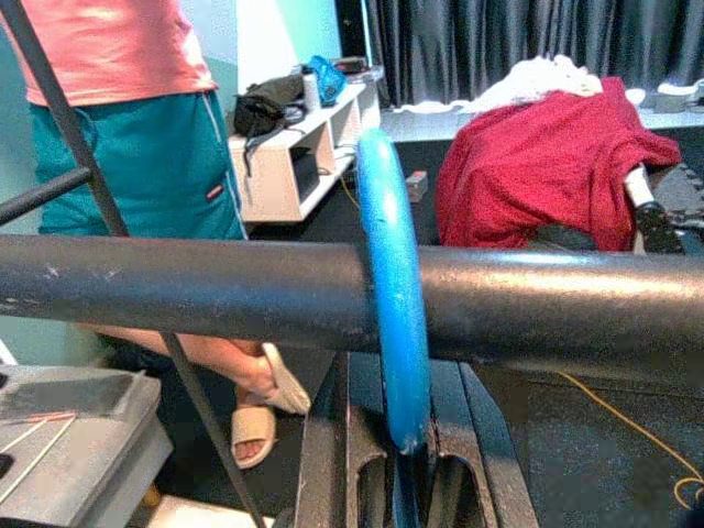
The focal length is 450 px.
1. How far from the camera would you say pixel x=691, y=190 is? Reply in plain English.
Maybe 95.8 cm.
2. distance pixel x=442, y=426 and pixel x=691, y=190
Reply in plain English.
approx 116.2 cm
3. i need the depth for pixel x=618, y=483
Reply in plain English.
82.9 cm or so.
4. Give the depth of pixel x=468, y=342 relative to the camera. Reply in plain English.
Pixel x=468, y=342 sits about 8.0 cm away.
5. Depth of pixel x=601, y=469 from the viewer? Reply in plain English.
85.6 cm or so.
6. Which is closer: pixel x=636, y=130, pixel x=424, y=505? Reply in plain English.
Should be pixel x=424, y=505.
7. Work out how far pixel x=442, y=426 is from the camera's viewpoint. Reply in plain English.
Approximately 7.1 cm.
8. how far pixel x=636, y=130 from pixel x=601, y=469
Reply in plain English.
The distance is about 79.6 cm.
